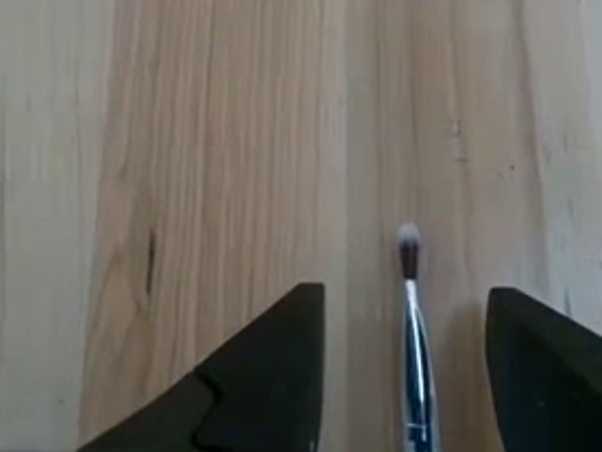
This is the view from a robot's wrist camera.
Let me know the depth of point (443,167). [centimeters] Digits only.
=> 12.4
Distance of point (208,394) from the lens, in centimeters? Digits only.
=> 7.1
Camera distance of the thin paint brush at (411,387), in centimeters? Digits only.
=> 11.5
The thin paint brush at (411,387) is how far from point (443,167), in centimeters? Digits only.
=> 3.8
